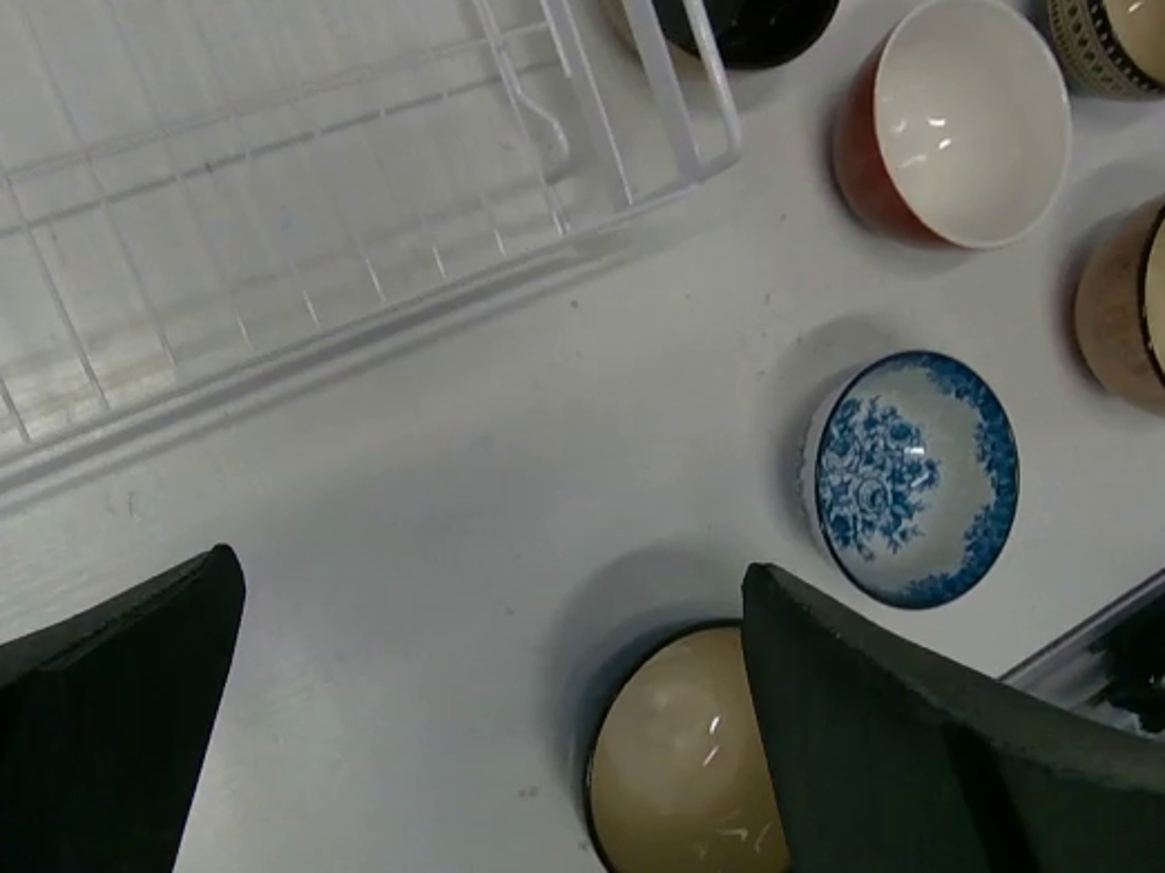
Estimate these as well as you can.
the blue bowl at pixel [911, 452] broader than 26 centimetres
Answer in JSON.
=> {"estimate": false}
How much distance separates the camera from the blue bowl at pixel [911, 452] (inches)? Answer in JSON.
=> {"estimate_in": 17.6}
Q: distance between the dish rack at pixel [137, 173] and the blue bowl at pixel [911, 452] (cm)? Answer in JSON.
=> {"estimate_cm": 38.1}
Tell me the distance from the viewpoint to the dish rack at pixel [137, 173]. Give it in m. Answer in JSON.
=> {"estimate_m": 0.339}
